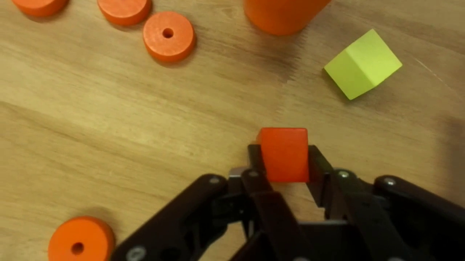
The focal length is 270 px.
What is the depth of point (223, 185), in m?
0.12
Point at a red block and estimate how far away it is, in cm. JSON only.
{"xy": [284, 145], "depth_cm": 16.1}
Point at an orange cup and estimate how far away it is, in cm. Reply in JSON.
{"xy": [282, 15], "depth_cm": 17.6}
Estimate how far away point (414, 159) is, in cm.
20.9
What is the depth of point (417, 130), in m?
0.21
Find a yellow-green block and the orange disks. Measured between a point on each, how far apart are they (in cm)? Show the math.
Yellow-green block: pixel (363, 65), depth ~ 18.4 cm
Orange disks: pixel (176, 43), depth ~ 19.1 cm
Gap in the image plane ~ 13.2 cm
Depth gap = 19.1 - 18.4 = 0.7 cm
Straight-line distance = sqrt(gap in the image plane**2 + depth gap**2) = sqrt(13.2**2 + 0.7**2) = 13.2 cm
